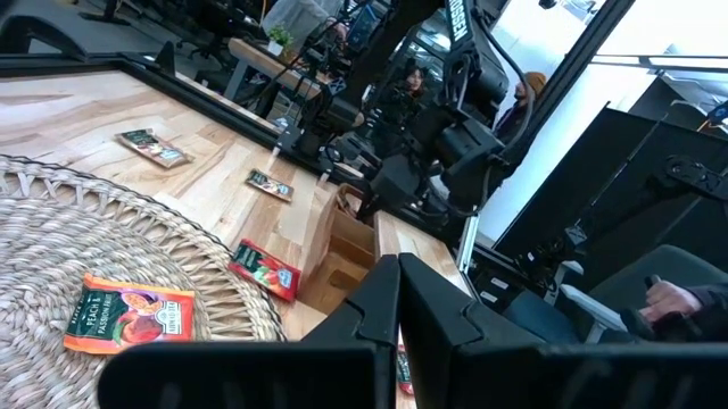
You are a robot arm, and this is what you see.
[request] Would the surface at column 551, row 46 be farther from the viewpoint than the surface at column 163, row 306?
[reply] Yes.
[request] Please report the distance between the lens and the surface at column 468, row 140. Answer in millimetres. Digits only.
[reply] 424
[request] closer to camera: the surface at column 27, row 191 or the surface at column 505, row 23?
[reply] surface at column 27, row 191
